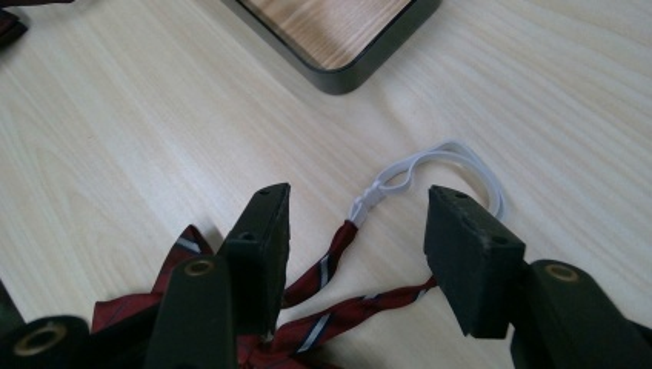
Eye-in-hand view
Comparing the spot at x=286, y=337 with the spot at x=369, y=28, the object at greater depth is the spot at x=369, y=28.
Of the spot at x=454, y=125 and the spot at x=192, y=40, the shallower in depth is the spot at x=454, y=125.
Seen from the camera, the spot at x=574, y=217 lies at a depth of 6.4 in.
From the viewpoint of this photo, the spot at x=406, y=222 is 7.0 in away.
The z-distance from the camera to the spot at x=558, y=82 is 6.9 in.
